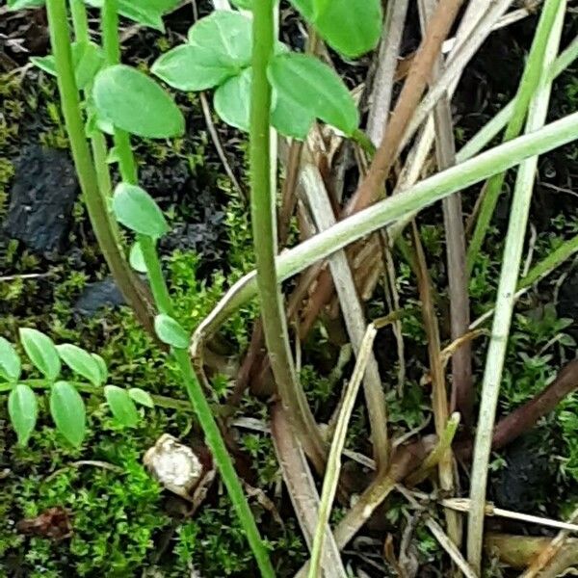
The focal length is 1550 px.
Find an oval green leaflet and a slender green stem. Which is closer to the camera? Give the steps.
Oval green leaflet: pixel (136, 103), depth: about 19.4 cm
Slender green stem: pixel (165, 308), depth: about 24.2 cm
Compare the depths: 19.4 < 24.2
Closer: oval green leaflet
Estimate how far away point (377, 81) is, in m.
0.277
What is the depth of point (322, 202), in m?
0.272
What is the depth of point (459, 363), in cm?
27.7
